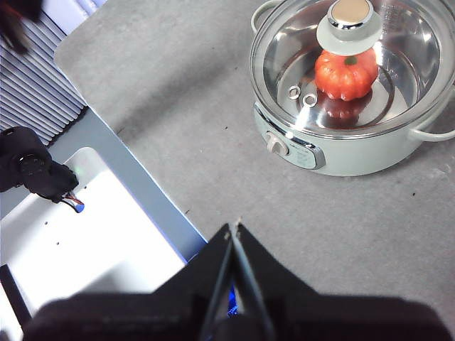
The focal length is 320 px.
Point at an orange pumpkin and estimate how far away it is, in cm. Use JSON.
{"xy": [345, 78], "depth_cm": 41.2}
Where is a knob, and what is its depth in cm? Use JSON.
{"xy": [275, 145], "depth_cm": 41.0}
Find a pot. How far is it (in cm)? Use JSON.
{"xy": [373, 131], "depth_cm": 34.1}
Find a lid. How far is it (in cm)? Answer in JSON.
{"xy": [414, 47], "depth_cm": 41.7}
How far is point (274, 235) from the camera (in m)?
0.462
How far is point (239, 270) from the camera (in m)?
0.104
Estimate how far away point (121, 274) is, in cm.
49.1
